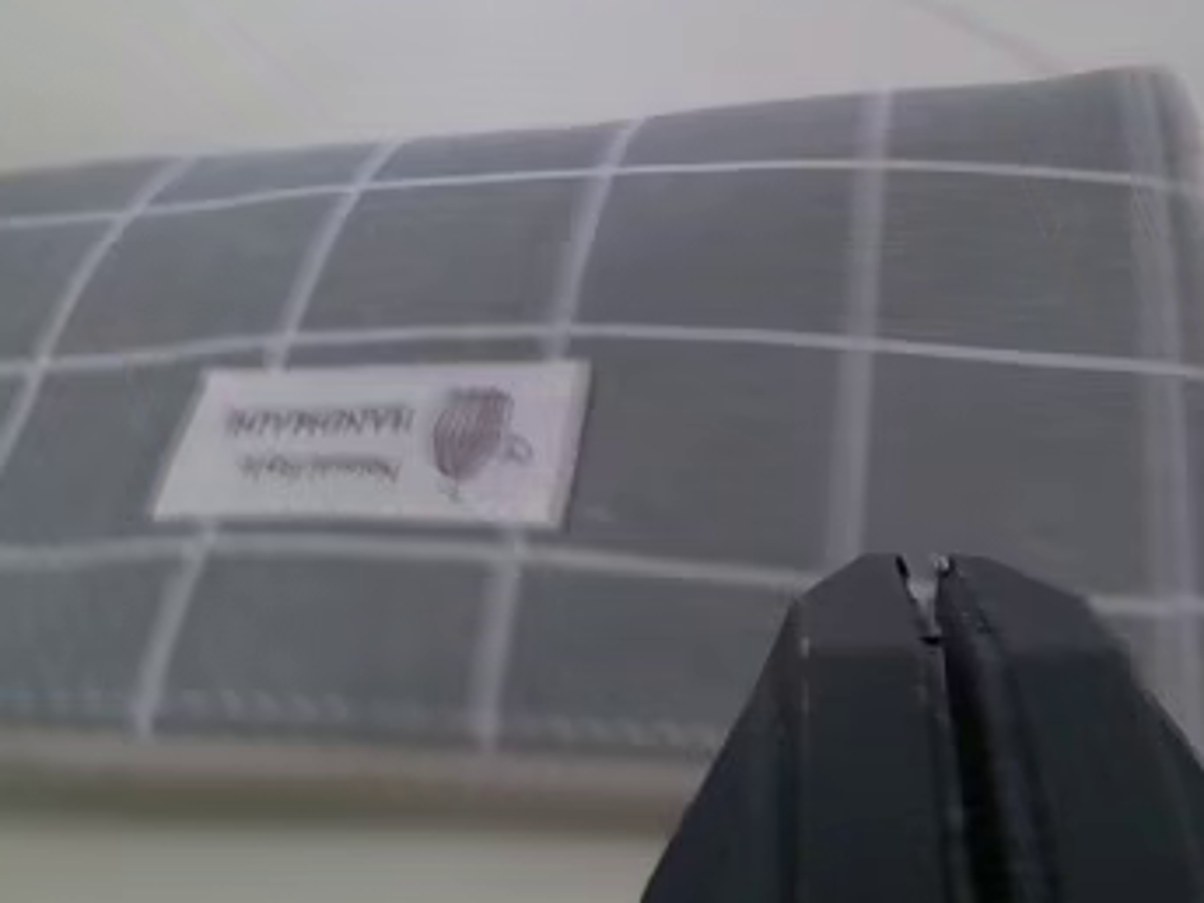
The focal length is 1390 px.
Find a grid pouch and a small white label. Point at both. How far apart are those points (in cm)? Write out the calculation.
Grid pouch: at (547, 449), depth ≈ 17.4 cm
Small white label: at (372, 442), depth ≈ 17.6 cm
Offset across the image ≈ 2.3 cm
Depth offset = 17.6 − 17.4 = 0.2 cm
Distance = √(offset across the image² + depth offset²) = √(2.3² + 0.2²) = 2.3 cm
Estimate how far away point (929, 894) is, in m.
0.062
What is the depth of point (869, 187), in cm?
20.6
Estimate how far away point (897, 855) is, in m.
0.064
